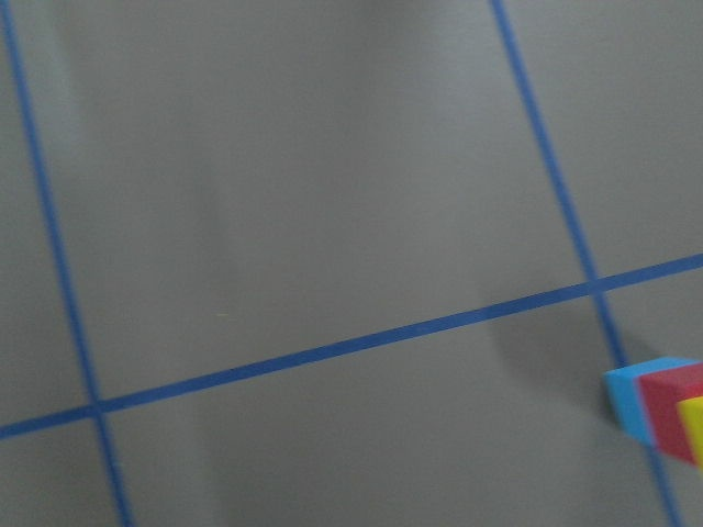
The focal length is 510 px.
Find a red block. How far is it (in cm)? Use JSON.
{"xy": [662, 389], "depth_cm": 33.4}
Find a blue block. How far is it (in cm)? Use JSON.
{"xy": [621, 381], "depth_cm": 38.3}
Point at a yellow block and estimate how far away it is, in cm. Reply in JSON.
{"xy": [692, 406], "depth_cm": 30.2}
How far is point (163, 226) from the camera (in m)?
0.440
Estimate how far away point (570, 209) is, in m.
0.415
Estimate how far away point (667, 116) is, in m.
0.414
